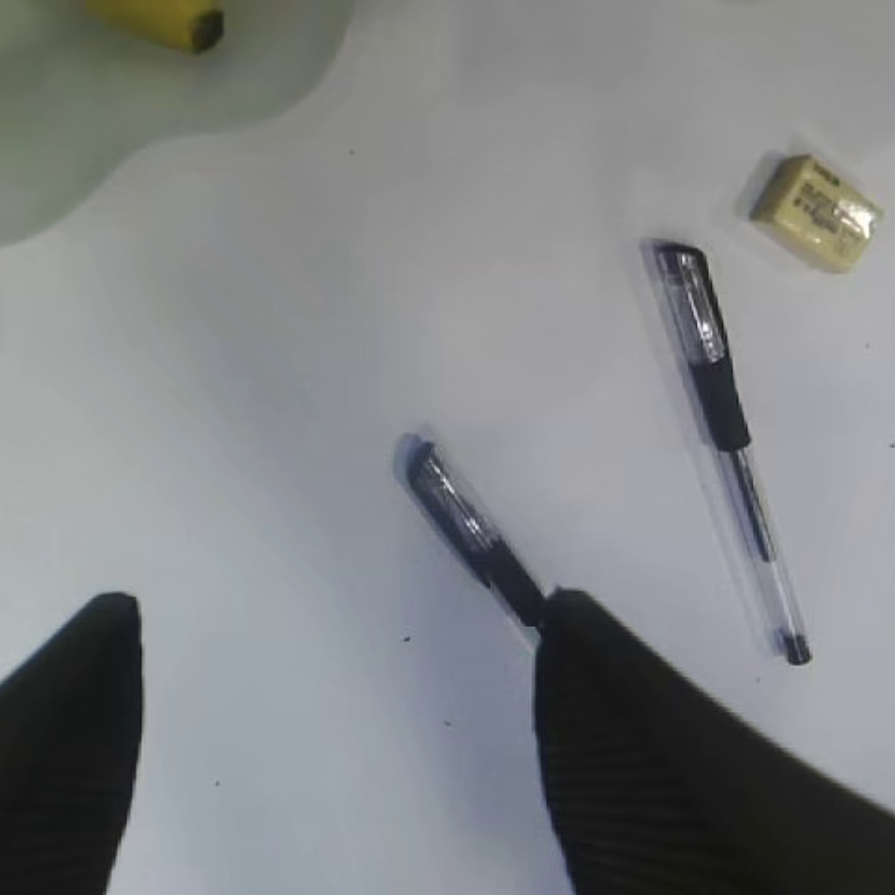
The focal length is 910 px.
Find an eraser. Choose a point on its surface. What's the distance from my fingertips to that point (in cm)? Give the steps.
Where the fingertips would meet: at (343, 659), depth: about 12.0 cm
Eraser: at (813, 209), depth: about 27.4 cm
Ahead = object depth - fingertip depth = 27.4 - 12.0 = 15.4 cm
Right of the fingertips: about 14.2 cm
Down from the fingertips: about -9.3 cm
Total distance = sqrt(ahead^2 + right^2 + down^2) = sqrt(15.4^2 + 14.2^2 + (-9.3)^2) = 22.9 cm
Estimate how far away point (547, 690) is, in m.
0.12
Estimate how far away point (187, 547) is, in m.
0.26
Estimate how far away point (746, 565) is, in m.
0.31
